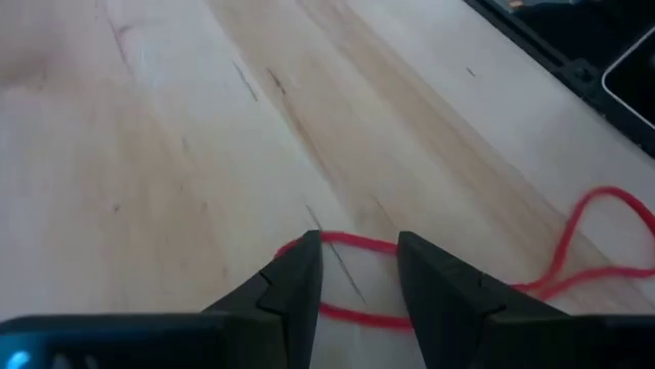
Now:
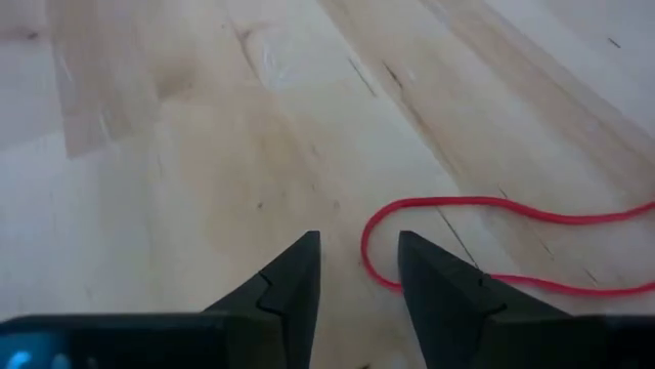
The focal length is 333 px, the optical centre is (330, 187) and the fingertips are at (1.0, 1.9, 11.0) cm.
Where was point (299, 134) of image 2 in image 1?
[171, 133]
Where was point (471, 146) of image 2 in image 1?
[349, 154]
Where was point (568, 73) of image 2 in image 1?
[439, 95]
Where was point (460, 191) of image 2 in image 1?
[338, 200]
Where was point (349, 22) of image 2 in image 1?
[238, 27]
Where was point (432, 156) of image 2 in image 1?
[309, 160]
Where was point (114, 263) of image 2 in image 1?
out of view
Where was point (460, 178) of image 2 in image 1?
[338, 186]
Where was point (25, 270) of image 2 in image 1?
out of view
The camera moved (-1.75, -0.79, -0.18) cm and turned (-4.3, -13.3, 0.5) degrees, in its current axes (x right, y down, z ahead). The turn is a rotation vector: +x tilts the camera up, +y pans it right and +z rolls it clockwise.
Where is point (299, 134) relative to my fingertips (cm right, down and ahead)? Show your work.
Match in image 1: (171, 133)
Lens distortion: small
With the camera's turn undone = (171, 133) rotated by (4.3, 13.3, -0.5) degrees = (256, 113)
Shift in x = 256 - 299 = -43 px
Pixels from centre = 256 - 330 = -74 px
Depth = (focal length * move right - pixels from centre * move ahead) / shift = (333 * (-1.75) - (-74) * (-0.18)) / (-43) = (-582.75 - 13.32) / (-43) = -596.07 / (-43) = 13.9 cm
Right of the camera = (x - centre x) * depth / focal length = (299 - 330) * 13.9 / 333 = -1.3 cm
Down from the camera = (y - centre y) * depth / focal length = (134 - 187) * 13.9 / 333 = -2.2 cm
Offset = (right, down, depth) - fingertips = (-1.3, -2.2, 13.9) - (1.0, 1.9, 11.0) = (-2.3, -4.1, 2.9) cm
Between the fingers? no
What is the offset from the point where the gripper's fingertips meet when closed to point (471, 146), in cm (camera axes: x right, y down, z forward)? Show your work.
Match in image 1: (349, 154)
Lens distortion: small
With the camera's turn undone = (349, 154) rotated by (4.3, 13.3, -0.5) degrees = (429, 126)
Shift in x = 429 - 471 = -42 px
Pixels from centre = 429 - 330 = 99 px
Depth = (focal length * move right - pixels from centre * move ahead) / shift = (333 * (-1.75) - 99 * (-0.18)) / (-42) = (-582.75 - (-17.82)) / (-42) = -564.93 / (-42) = 13.5 cm
Right of the camera = (x - centre x) * depth / focal length = (471 - 330) * 13.5 / 333 = 5.7 cm
Down from the camera = (y - centre y) * depth / focal length = (146 - 187) * 13.5 / 333 = -1.7 cm
Offset = (right, down, depth) - fingertips = (5.7, -1.7, 13.5) - (1.0, 1.9, 11.0) = (4.7, -3.6, 2.5) cm
Between the fingers? no
